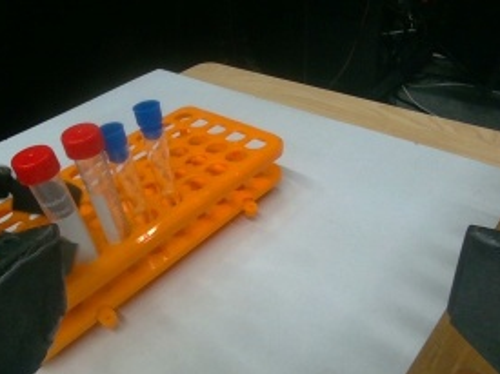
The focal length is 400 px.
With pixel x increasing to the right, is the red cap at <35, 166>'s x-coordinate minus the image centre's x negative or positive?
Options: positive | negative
negative
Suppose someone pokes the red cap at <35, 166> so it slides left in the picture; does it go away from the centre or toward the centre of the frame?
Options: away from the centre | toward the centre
away from the centre
